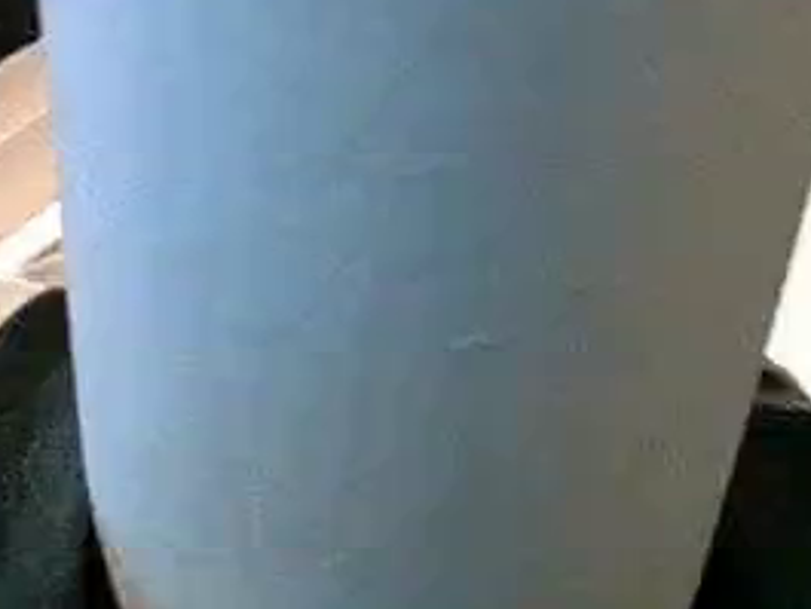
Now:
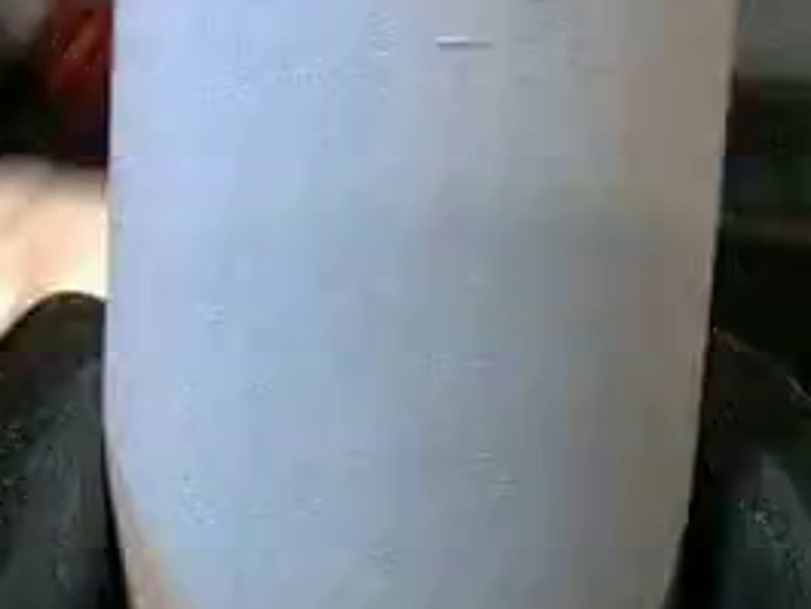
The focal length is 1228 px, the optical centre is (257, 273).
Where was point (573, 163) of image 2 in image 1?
moved
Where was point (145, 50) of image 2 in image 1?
moved
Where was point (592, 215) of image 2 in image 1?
moved
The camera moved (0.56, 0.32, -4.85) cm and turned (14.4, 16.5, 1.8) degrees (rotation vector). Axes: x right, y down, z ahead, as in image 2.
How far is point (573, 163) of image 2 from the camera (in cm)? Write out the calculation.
In image 1: it moved, so can't triangulate
Depth ≈ 7.1 cm
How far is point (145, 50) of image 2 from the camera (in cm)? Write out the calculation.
In image 1: it moved, so can't triangulate
Depth ≈ 7.8 cm
